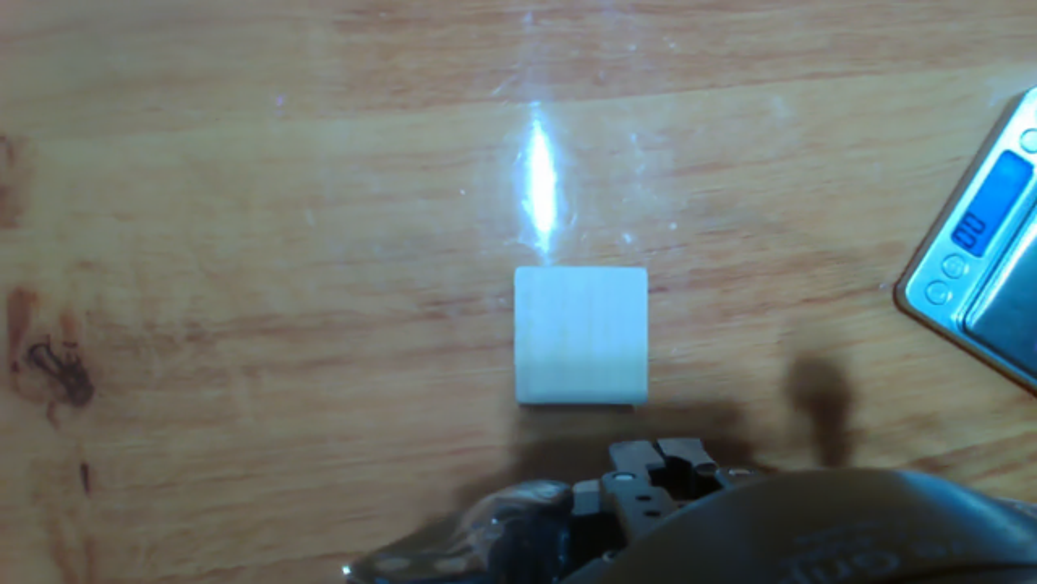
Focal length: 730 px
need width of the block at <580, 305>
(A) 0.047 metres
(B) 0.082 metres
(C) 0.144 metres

A

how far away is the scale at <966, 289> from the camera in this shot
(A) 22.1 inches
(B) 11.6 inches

B

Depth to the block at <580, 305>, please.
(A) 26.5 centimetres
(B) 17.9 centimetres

A

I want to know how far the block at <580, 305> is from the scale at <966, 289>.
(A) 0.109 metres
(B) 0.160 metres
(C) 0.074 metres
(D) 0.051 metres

B

